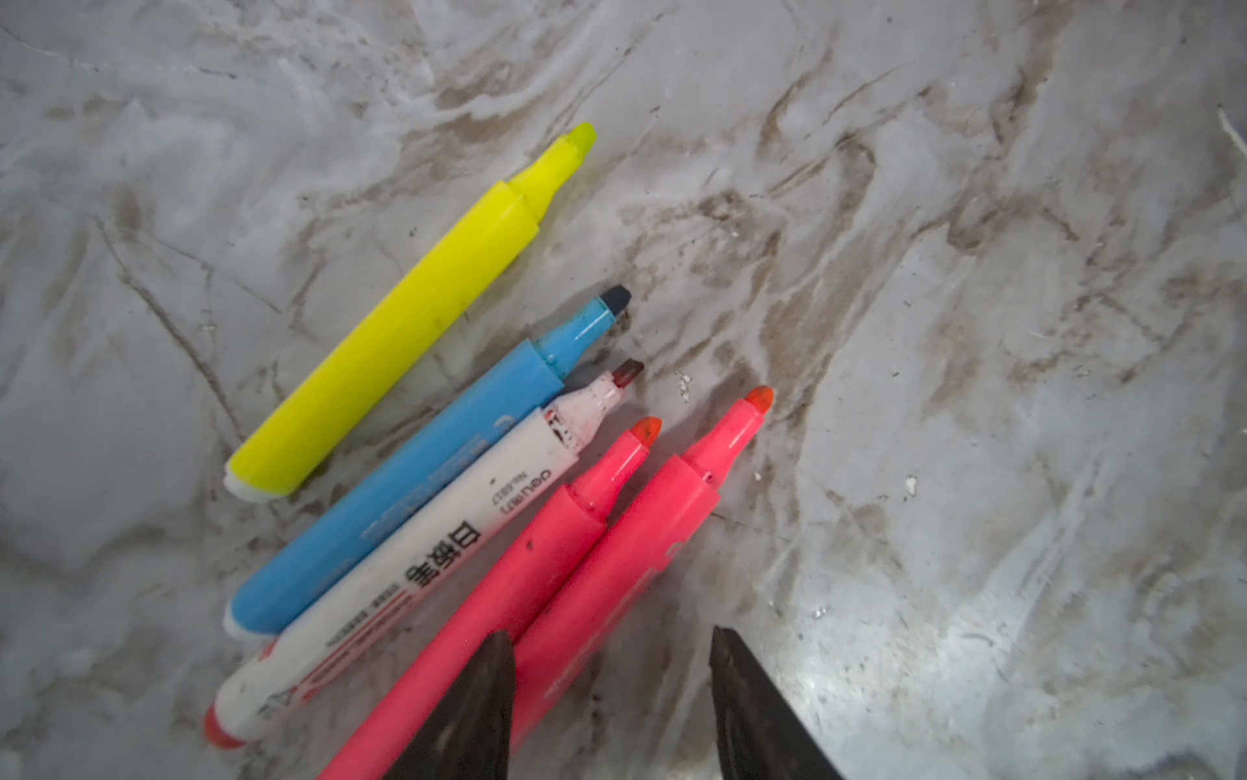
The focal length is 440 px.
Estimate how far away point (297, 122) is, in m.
0.127
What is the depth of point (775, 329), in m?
0.111
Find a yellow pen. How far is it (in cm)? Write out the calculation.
Pixel: (474, 253)
Edges: (239, 497), (593, 129)
Apparent span = sqrt((593 - 239)^2 + (497 - 129)^2) = 511 px
Real span ≈ 12.2 cm
Distance = focal length * real span / apparent span = 440 * 12.2 / 511 = 10.5 cm
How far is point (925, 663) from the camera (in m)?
0.103
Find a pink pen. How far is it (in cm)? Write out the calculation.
Pixel: (638, 548)
Edges: (602, 537), (653, 578)
Apparent span = sqrt((653 - 602)^2 + (578 - 537)^2) = 65 px
Real span ≈ 1.4 cm
Distance = focal length * real span / apparent span = 440 * 1.4 / 65 = 9.5 cm
